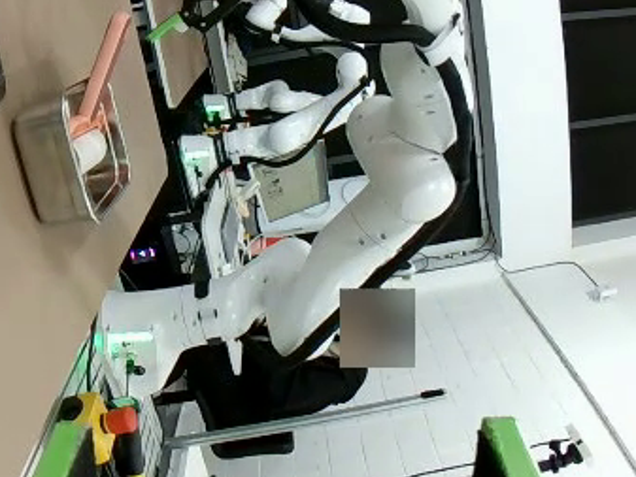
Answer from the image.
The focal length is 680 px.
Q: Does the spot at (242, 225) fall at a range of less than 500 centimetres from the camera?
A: Yep
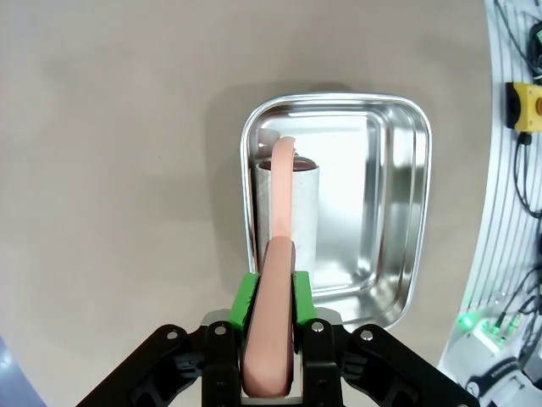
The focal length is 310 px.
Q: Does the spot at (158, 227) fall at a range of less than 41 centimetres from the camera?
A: Yep
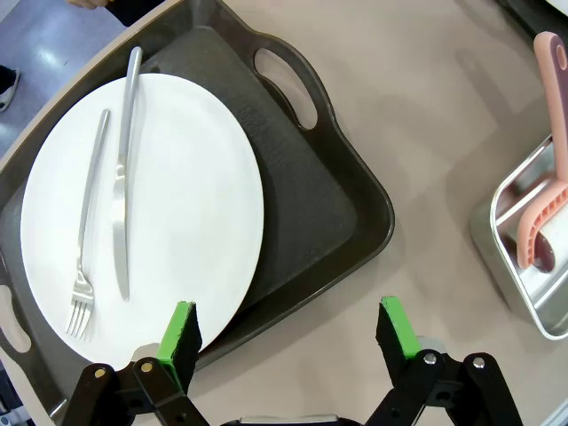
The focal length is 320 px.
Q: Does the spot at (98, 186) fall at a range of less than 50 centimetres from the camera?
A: Yep
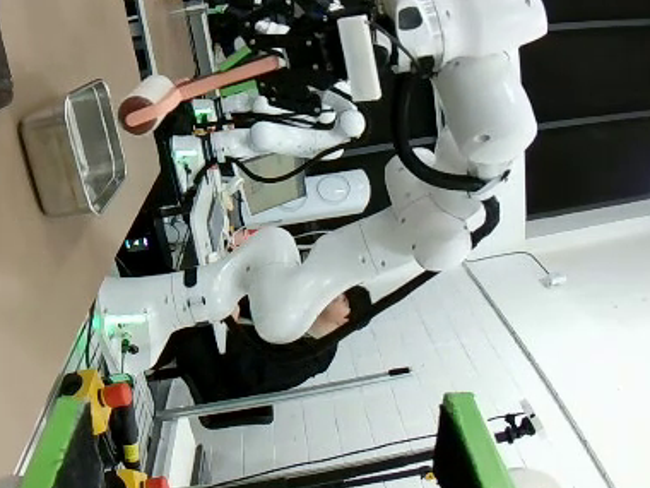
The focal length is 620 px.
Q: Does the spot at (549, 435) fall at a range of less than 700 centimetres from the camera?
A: Yep
